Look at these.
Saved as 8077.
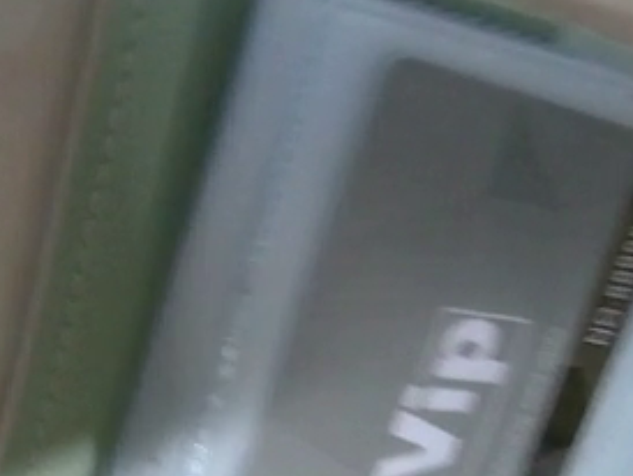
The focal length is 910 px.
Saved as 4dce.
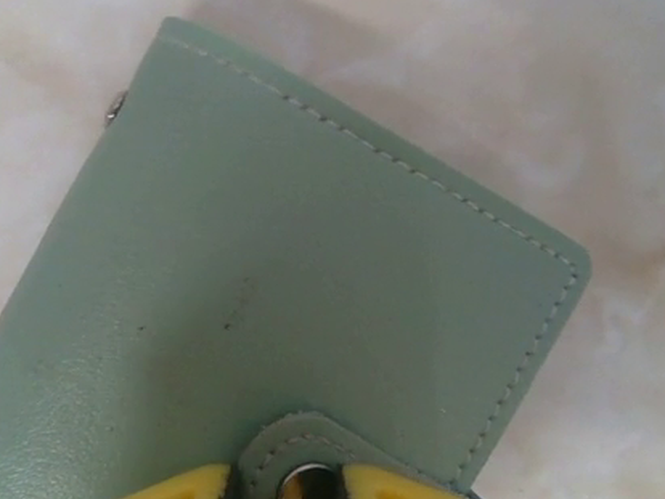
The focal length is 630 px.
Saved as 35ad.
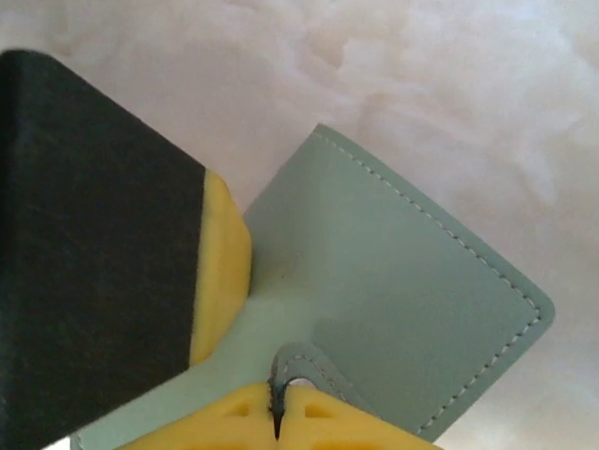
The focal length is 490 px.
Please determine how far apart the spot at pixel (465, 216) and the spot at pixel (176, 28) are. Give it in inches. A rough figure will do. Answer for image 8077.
2
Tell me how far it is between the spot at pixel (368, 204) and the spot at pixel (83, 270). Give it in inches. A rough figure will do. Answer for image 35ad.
3
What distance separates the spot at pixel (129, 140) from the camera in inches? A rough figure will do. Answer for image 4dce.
3
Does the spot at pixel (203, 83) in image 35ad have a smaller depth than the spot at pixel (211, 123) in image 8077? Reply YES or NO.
NO
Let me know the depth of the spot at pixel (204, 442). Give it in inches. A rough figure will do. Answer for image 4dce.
4
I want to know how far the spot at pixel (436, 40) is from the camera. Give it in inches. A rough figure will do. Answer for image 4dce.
4
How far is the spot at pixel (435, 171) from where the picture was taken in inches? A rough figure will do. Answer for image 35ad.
5
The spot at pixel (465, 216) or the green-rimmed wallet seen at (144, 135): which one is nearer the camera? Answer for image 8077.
green-rimmed wallet seen at (144, 135)
